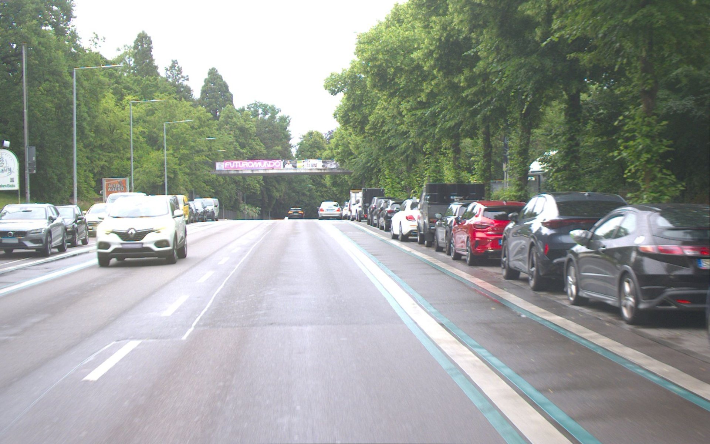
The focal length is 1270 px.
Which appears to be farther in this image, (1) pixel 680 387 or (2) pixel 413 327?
(2) pixel 413 327

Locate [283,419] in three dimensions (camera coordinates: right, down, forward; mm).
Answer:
(-476, 1375, 8705)

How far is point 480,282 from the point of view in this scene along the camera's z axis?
72.7 feet

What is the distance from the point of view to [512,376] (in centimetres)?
1091

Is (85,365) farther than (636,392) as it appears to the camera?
Yes

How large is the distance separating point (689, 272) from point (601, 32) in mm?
14813

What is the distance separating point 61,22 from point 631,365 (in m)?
72.8

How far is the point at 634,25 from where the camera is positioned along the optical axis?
2577cm

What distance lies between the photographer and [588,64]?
3343 centimetres

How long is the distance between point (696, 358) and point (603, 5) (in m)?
15.4

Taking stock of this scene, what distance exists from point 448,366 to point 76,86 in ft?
220

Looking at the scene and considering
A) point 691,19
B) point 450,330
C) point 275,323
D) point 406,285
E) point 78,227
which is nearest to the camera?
point 450,330

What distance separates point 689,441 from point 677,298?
6.68 metres

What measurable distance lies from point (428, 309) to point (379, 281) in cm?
517

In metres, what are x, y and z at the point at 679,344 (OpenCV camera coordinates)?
(3.71, 1.43, 14.35)

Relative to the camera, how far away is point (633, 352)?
40.8ft

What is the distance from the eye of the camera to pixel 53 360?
487 inches

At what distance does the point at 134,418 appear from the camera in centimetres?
887

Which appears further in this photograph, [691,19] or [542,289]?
[691,19]

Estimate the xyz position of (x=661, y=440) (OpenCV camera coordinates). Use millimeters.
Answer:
(1956, 1404, 8040)

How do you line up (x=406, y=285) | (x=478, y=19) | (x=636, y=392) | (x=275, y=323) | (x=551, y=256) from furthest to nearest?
1. (x=478, y=19)
2. (x=406, y=285)
3. (x=551, y=256)
4. (x=275, y=323)
5. (x=636, y=392)

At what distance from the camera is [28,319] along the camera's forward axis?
16508mm

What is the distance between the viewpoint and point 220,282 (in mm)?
22090
